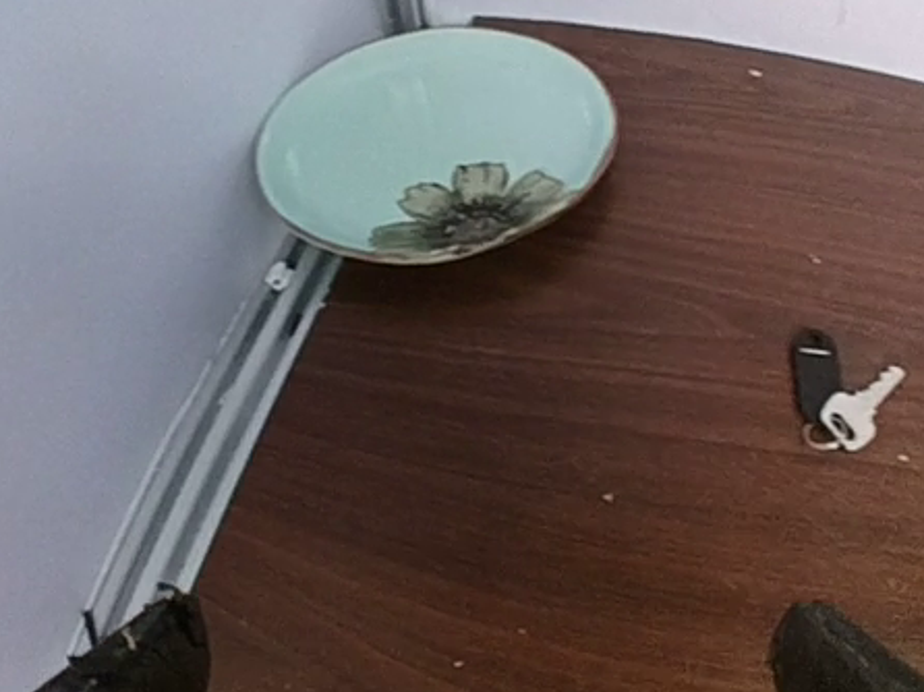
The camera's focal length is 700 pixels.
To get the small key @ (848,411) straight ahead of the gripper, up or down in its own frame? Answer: The gripper should go down.
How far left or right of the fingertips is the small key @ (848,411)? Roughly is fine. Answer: Roughly 15 centimetres right.
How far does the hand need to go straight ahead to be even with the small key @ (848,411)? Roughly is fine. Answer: It's 16 centimetres.
